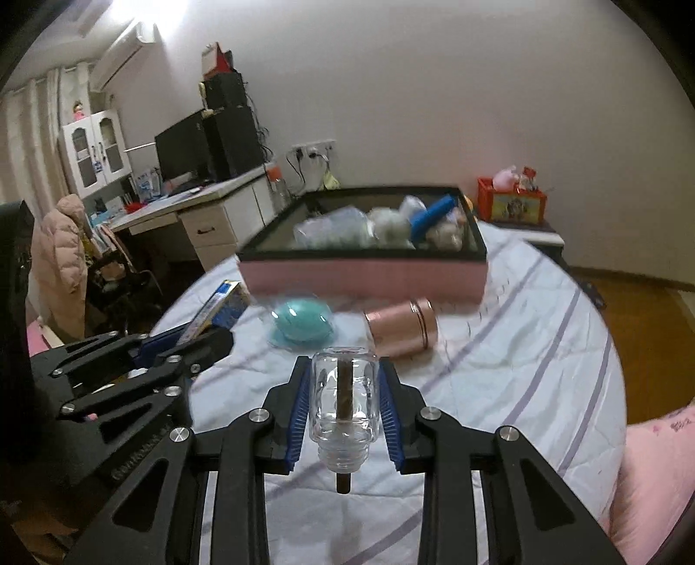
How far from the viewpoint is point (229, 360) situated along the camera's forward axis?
0.24 metres

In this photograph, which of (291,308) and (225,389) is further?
(291,308)

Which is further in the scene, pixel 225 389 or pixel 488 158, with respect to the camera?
pixel 488 158

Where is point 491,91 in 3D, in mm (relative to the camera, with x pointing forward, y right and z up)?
(826, 700, 966)

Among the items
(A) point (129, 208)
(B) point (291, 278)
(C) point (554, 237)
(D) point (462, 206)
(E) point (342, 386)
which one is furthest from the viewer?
(A) point (129, 208)

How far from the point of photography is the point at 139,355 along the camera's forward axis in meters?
0.11

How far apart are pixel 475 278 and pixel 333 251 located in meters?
0.14

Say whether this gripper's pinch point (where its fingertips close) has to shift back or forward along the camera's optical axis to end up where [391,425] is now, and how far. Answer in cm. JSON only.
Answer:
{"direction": "back", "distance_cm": 4.8}

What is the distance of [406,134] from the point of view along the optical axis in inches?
43.27

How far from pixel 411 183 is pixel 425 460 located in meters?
1.39

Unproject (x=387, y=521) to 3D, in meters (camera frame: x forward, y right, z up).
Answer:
(0.112, 0.026, -0.128)

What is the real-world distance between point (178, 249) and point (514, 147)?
2.53 m

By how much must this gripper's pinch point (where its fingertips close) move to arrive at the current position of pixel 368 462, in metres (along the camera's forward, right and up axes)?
(0.017, 0.016, -0.068)

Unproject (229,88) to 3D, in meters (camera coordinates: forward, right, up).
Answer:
(0.913, -0.542, 1.008)

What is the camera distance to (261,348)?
0.24 meters

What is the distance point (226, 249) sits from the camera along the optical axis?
1135 millimetres

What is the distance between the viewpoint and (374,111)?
105.9cm

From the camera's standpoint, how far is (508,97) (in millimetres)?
812

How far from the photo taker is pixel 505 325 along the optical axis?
0.700 ft

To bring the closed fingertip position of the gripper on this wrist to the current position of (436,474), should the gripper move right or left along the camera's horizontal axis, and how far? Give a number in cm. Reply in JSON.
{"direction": "right", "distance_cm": 2.2}

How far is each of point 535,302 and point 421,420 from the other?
236 millimetres

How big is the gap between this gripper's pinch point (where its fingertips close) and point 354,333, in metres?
0.12

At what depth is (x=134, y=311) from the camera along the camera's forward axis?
4.772ft

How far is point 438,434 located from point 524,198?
126.9 cm

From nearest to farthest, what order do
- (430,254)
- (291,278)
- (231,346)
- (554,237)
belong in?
(231,346) → (430,254) → (291,278) → (554,237)

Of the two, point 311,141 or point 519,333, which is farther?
point 311,141

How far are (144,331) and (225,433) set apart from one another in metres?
1.89
